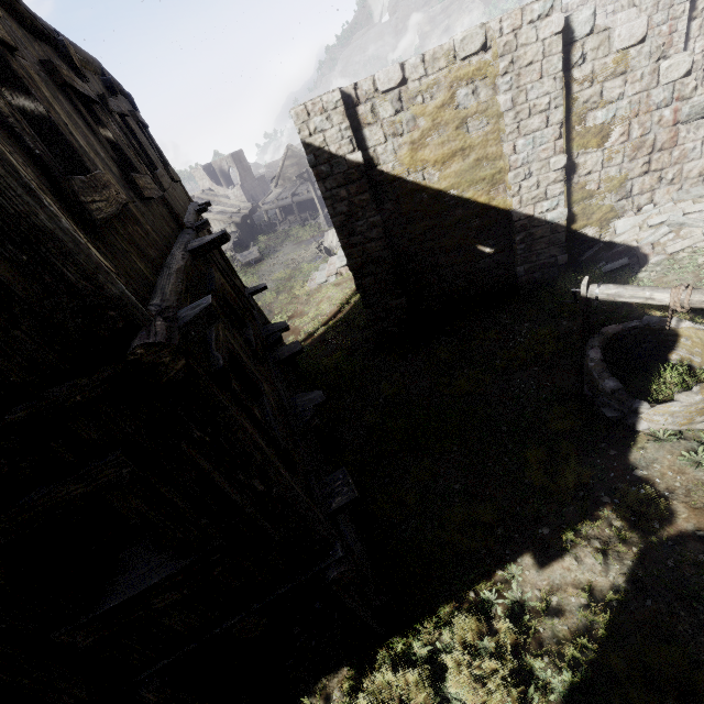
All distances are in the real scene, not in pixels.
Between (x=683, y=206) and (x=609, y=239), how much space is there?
1.61 metres

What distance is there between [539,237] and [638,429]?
20.2 feet

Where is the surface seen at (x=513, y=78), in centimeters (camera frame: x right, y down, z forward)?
(356, -604, 777)

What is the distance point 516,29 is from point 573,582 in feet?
32.9

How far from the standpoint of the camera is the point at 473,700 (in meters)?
3.86

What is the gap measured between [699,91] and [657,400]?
25.0ft

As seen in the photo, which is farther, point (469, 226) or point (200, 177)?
point (200, 177)

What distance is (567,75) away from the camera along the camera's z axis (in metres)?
7.95

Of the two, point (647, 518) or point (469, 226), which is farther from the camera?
point (469, 226)

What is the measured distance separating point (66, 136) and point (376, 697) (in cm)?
672

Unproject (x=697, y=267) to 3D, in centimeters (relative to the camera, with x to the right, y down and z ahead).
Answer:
(773, -188, 786)

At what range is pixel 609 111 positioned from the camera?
829 centimetres

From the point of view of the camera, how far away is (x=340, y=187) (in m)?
9.41

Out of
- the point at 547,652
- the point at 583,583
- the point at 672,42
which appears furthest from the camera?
the point at 672,42

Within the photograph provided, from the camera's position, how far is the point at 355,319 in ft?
51.1

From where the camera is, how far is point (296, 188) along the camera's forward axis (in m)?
33.2

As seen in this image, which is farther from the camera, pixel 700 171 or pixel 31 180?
pixel 700 171

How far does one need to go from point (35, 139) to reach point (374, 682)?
643 cm

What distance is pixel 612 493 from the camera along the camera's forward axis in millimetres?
5066

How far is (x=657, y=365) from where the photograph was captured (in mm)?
6105

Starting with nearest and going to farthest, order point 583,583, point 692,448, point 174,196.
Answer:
point 583,583, point 692,448, point 174,196

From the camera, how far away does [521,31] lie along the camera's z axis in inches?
288

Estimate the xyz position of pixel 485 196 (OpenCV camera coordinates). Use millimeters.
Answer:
(3601, -4194, 9484)
